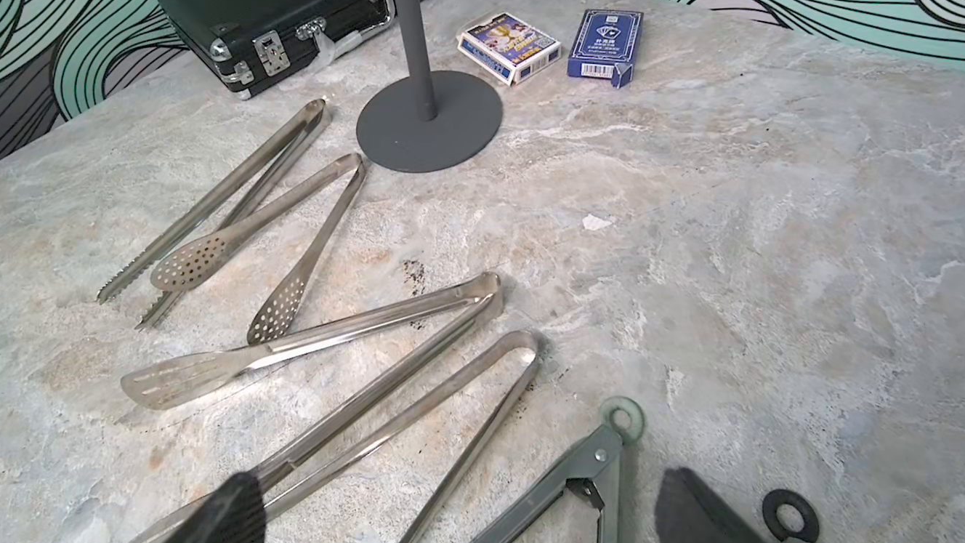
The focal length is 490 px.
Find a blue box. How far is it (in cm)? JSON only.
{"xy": [604, 45], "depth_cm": 49.8}
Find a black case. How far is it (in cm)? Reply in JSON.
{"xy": [245, 11], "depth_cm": 54.1}
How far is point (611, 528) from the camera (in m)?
0.245
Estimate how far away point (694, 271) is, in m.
0.345
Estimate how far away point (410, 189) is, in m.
0.430
